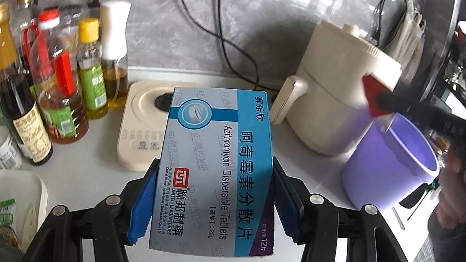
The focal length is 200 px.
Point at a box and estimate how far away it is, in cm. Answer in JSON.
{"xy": [213, 206], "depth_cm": 9.3}
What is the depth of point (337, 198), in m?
0.30
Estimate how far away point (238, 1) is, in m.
0.37
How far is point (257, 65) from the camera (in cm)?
48.0
